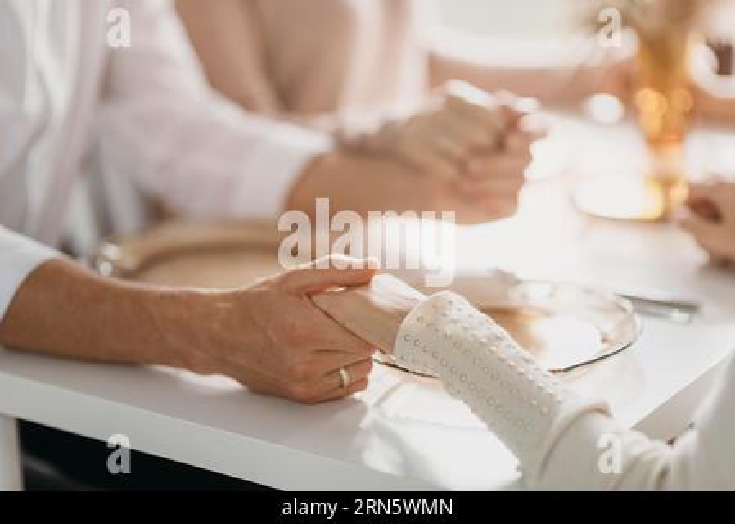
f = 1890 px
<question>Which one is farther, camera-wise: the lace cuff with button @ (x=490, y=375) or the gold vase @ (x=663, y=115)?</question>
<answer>the gold vase</answer>
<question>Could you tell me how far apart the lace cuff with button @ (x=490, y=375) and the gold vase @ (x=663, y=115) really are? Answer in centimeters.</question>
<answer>92.5cm</answer>
